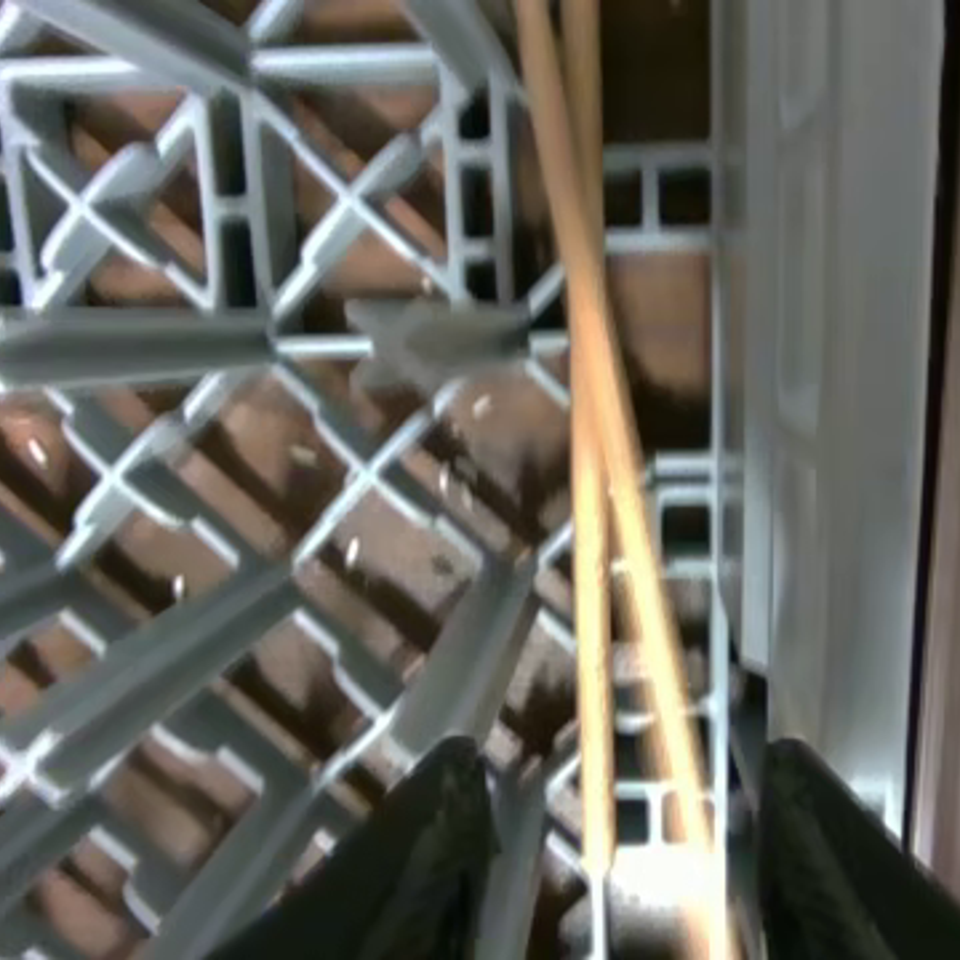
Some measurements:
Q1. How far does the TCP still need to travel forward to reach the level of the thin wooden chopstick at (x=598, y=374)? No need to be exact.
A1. 0.09m

